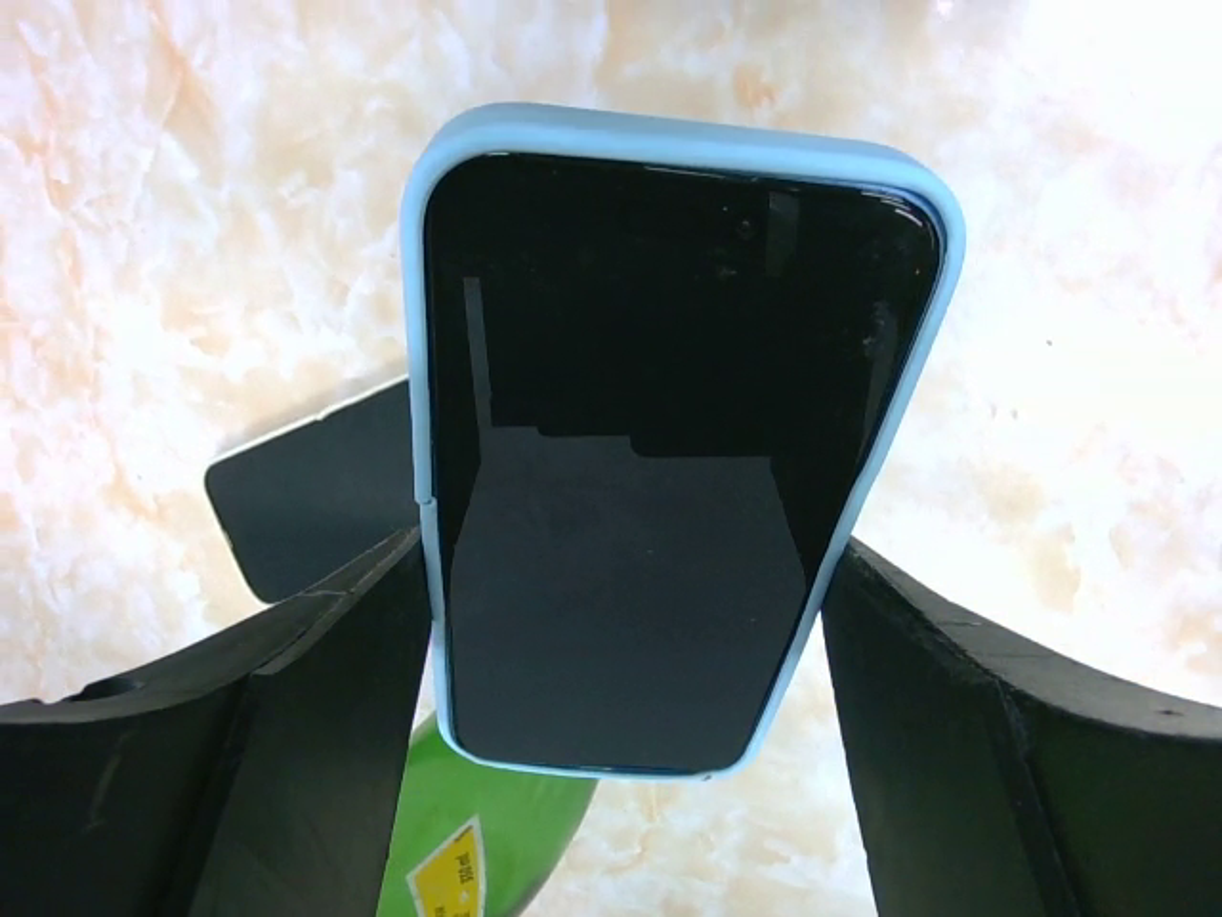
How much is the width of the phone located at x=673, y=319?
Around 7.3 cm, I'd say.
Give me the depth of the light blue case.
About 8.8 cm.
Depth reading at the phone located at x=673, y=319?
I'd estimate 10.3 cm.
